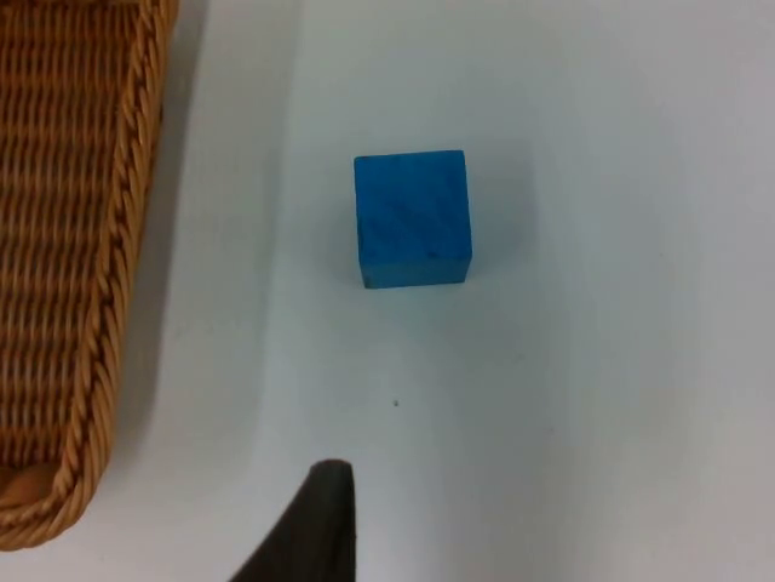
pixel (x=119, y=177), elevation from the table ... 0.06 m
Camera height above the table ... 0.35 m
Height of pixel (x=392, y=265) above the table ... 0.05 m
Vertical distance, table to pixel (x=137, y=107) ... 0.06 m
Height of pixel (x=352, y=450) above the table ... 0.00 m
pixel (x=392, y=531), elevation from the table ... 0.00 m
